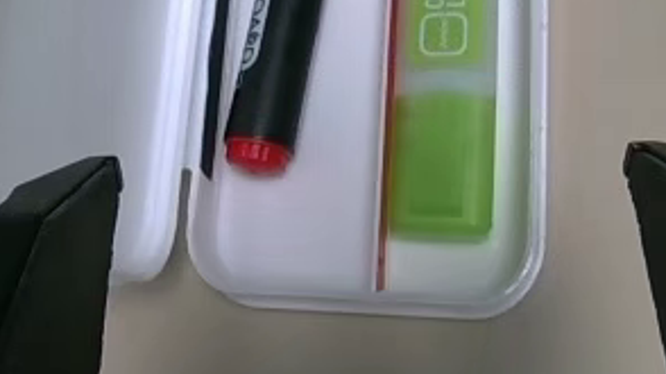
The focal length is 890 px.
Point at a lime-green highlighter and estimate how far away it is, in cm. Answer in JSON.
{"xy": [445, 75], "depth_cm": 21.6}
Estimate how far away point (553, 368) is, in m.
0.204
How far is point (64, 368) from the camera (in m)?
0.098
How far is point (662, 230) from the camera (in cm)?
11.1
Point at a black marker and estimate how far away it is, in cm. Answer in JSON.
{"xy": [268, 100], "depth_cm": 22.1}
